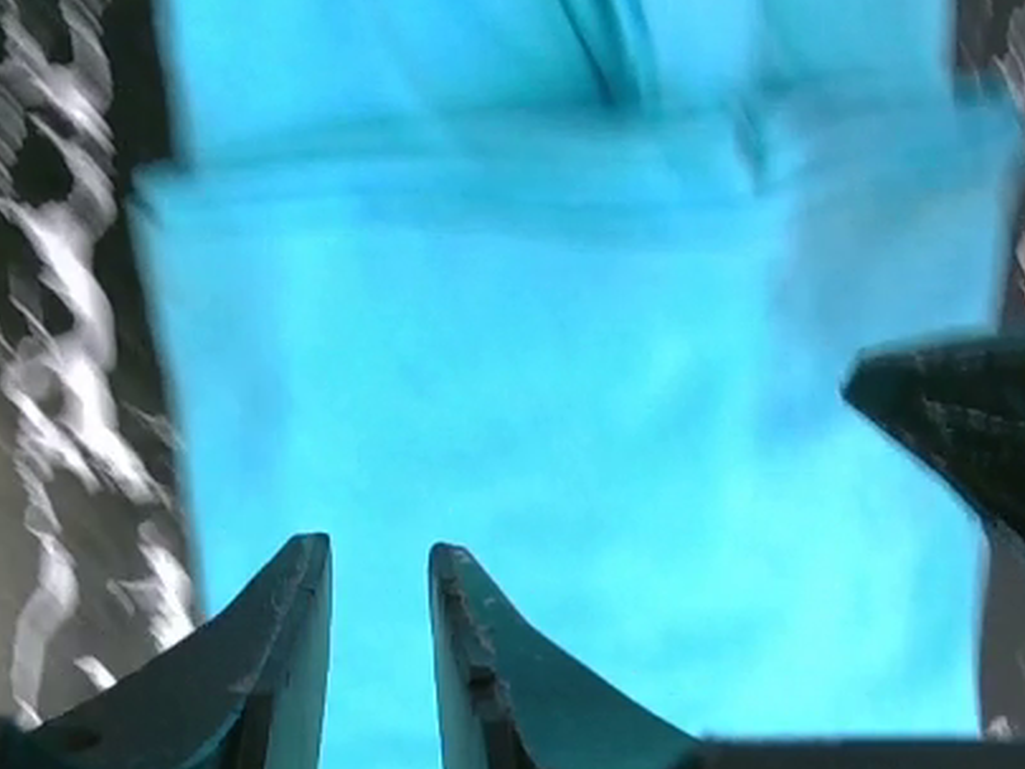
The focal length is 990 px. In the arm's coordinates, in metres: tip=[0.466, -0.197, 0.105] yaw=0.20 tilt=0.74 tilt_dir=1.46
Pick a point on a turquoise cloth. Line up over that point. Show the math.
Turquoise cloth: pixel (582, 140)
Spot straight below the gripper: (286, 466)
Offset right in the picture ~ 0.068 m
Offset up in the picture ~ 0.075 m
Picture right, in the arm's axes = (cos(yaw), sin(yaw)) = (cos(0.20), sin(0.20)) = (0.980, 0.199)
Picture up, in the arm's axes = (-sin(yaw), cos(yaw)) = (-0.199, 0.980)
Move = offset right * picture right + offset up * picture up = 0.068 * (0.980, 0.199) + 0.075 * (-0.199, 0.980) = (0.052, 0.087) m
Goal = tip + move = (0.466, -0.197) + (0.052, 0.087) = (0.518, -0.110) m
Length of the move = sqrt(0.052**2 + 0.087**2) = 0.101 m
Lined up before moving (within 0.02 m)? 0.101 >= 0.02, so no
